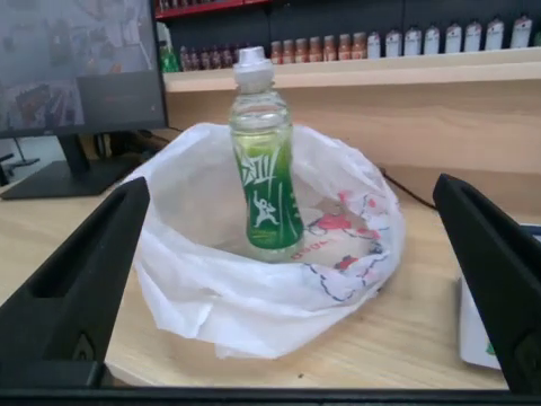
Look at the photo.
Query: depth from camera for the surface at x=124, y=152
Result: Around 0.885 m
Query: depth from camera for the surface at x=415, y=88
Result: Around 0.588 m
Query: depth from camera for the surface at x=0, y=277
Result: Around 0.478 m
